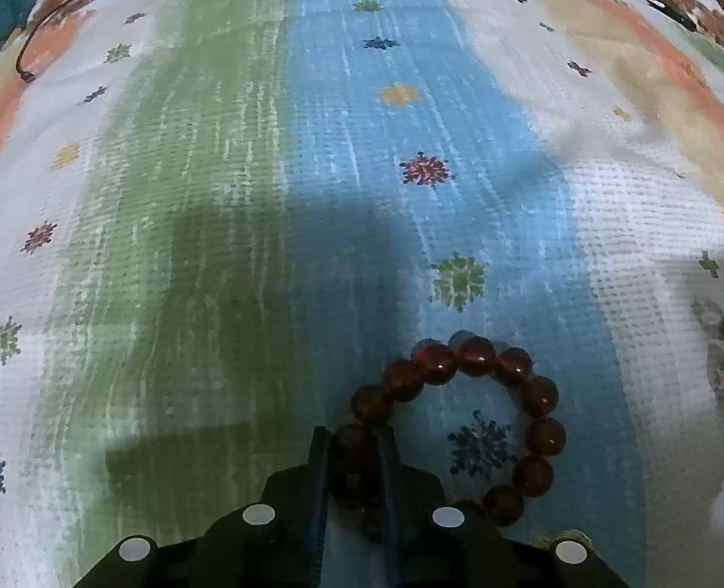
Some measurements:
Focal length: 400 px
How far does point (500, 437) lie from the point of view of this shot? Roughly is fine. About 12 cm.
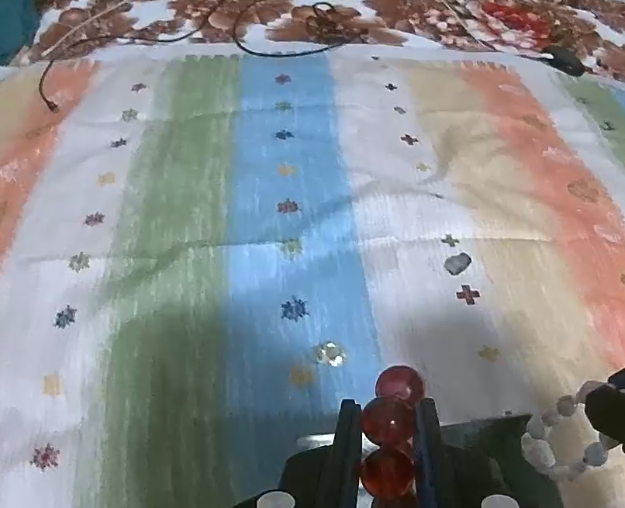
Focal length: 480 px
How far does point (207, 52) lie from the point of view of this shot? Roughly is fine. About 65 cm.
